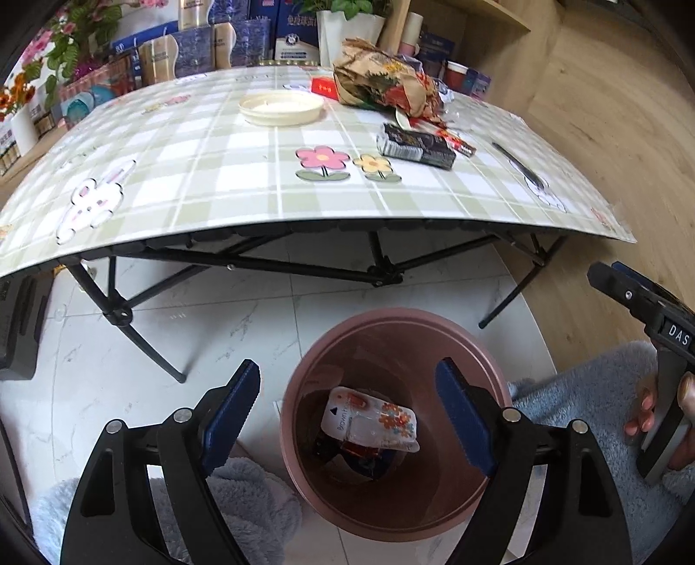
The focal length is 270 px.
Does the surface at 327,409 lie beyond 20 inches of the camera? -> nope
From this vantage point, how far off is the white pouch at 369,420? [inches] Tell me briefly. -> Estimated at 16.0 inches.
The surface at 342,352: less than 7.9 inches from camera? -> nope
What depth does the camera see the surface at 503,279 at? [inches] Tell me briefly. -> Close to 33.8 inches.
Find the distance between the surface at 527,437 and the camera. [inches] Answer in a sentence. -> That's 2.2 inches.
